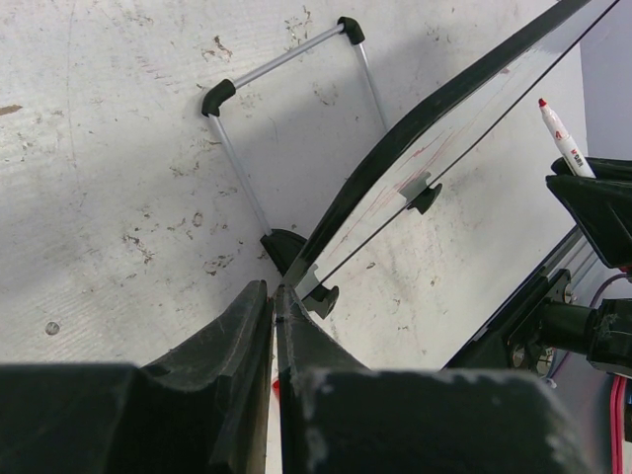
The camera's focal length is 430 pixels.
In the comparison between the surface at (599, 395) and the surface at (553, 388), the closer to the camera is the surface at (553, 388).
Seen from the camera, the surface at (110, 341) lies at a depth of 9.0 in.
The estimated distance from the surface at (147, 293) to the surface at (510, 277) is 17.9 in.
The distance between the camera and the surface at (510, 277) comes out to 21.5 in.
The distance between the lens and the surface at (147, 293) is 9.5 in.
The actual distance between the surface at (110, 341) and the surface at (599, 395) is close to 35.0 in.
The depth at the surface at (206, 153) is 10.3 in.
